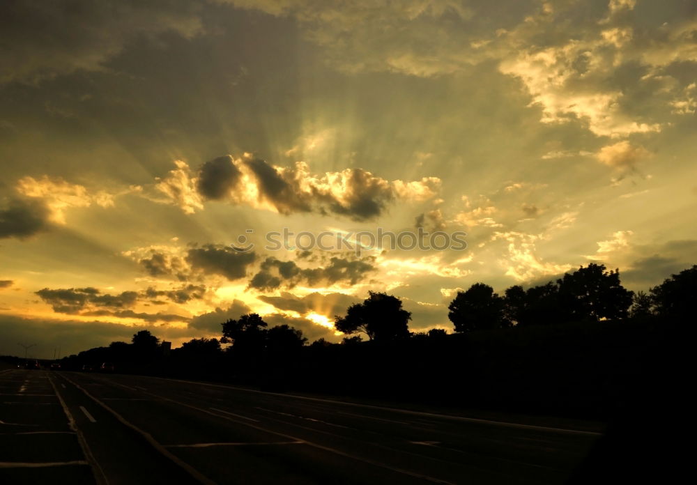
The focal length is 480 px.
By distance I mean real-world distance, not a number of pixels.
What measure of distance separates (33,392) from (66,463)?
24737 millimetres

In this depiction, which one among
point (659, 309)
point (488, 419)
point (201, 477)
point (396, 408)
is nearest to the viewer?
point (201, 477)

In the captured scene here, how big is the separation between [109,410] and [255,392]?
21.1 meters

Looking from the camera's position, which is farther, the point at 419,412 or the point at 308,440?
the point at 419,412

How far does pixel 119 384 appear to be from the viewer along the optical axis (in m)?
45.2

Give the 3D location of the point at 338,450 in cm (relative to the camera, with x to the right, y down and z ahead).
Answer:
(-25, 518, 1202)

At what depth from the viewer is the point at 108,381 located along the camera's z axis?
51219 millimetres

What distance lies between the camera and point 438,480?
8.97 metres

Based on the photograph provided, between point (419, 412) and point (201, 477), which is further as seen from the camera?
point (419, 412)

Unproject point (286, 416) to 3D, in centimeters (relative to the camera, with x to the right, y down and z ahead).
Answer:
(-261, 728, 2022)

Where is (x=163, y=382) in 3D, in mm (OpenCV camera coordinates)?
(-20512, 15568, 53531)

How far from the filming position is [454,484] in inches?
341

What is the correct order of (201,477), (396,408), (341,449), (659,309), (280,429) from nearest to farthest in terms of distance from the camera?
(201,477)
(341,449)
(280,429)
(396,408)
(659,309)

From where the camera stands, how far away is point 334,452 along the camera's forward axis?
11.7 m

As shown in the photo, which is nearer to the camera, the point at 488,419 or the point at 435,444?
the point at 435,444

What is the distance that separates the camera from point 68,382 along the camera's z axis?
47.3 metres

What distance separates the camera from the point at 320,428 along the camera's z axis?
1642 cm

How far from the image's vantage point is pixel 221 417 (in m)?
18.8

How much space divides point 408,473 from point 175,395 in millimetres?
25190

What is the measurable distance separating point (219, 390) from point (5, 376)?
111 feet

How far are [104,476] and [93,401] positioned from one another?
18642 millimetres

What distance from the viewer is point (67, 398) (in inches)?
1032

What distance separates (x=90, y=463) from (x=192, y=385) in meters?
42.7
